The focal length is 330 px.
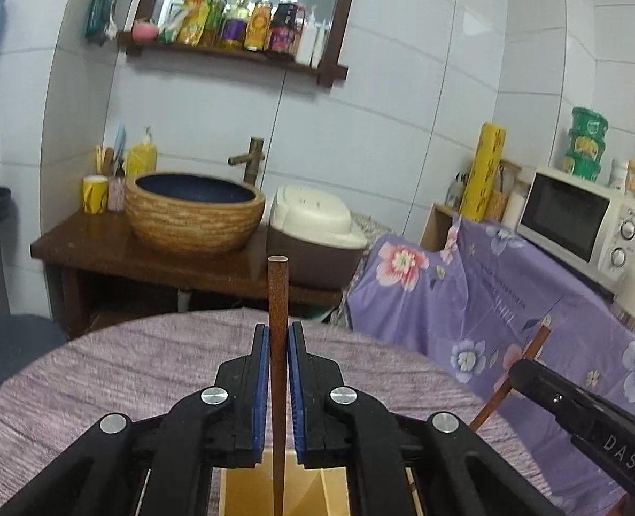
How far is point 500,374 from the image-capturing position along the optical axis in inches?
29.35

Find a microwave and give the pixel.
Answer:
(583, 222)

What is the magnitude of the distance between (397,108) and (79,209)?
114.5cm

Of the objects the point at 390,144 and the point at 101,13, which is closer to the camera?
the point at 101,13

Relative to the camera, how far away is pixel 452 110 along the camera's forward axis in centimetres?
113.9

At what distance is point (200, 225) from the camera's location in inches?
26.96

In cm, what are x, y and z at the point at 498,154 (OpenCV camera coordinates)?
(65.8, -35.9, 100.7)

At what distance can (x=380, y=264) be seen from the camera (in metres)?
0.82

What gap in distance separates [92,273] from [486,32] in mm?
1709

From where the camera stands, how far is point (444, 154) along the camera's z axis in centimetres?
120.7

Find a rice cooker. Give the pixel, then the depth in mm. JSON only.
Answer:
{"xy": [313, 233], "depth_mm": 686}

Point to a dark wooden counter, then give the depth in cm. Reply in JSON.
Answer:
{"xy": [129, 254], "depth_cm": 67.1}

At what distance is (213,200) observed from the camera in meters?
0.95

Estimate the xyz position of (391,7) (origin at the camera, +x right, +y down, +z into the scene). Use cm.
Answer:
(30.4, -90.7, 92.4)

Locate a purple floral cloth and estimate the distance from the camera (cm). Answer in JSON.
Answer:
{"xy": [519, 308], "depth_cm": 78.1}

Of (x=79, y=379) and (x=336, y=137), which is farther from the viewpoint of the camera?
(x=336, y=137)

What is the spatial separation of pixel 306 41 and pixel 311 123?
0.29 m

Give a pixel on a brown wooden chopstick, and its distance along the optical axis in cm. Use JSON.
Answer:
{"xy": [277, 318], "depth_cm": 11.2}

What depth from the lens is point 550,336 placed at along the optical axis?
2.121 feet

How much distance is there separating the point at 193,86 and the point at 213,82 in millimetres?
66

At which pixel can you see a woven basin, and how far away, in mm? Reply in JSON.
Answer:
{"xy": [195, 212], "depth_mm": 668}

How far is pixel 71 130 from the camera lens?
0.67m

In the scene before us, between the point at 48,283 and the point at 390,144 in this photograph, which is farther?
the point at 390,144
